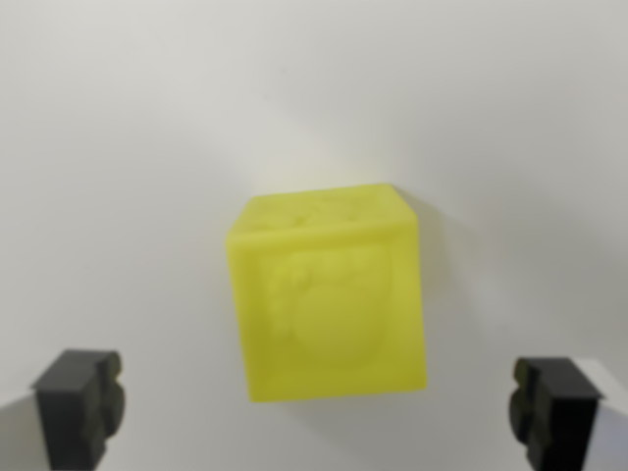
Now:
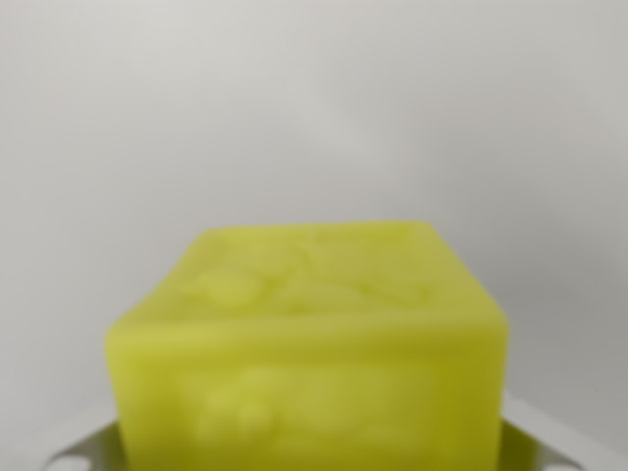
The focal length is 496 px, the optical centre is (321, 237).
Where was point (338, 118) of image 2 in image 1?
[351, 144]
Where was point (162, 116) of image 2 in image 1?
[87, 159]
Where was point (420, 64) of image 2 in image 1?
[474, 53]
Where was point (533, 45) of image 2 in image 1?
out of view
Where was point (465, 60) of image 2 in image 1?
[544, 42]
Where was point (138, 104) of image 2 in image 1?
[50, 144]
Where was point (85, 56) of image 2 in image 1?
out of view
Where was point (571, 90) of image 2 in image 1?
out of view
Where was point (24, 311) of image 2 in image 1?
out of view
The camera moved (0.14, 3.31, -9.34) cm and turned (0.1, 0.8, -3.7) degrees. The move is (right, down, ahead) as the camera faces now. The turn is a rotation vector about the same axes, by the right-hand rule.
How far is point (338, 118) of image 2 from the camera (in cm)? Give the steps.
Same point in image 1: (351, 144)
Lens distortion: small
With the camera's turn undone = (351, 144) rotated by (-0.1, -0.8, 3.7) degrees = (350, 147)
Disparity in y = 147 - 118 = 29 px
Pixels from centre = 147 - 237 = -90 px
Depth = (focal length · move down - pixels from centre · move ahead) / disparity = (496 · 3.31 - (-90) · (-9.34)) / 29 = (1641.76 - 840.6) / 29 = 801.16 / 29 = 27.6 cm
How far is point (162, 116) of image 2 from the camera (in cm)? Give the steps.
Same point in image 1: (87, 159)
Lens distortion: small
With the camera's turn undone = (87, 159) rotated by (-0.1, -0.8, 3.7) degrees = (84, 144)
Disparity in x = 84 - 162 = -78 px
Pixels from centre = 84 - 321 = -237 px
Depth = (focal length · move right - pixels from centre · move ahead) / disparity = (496 · 0.14 - (-237) · (-9.34)) / (-78) = (69.44 - 2213.58) / (-78) = -2144.14 / (-78) = 27.5 cm
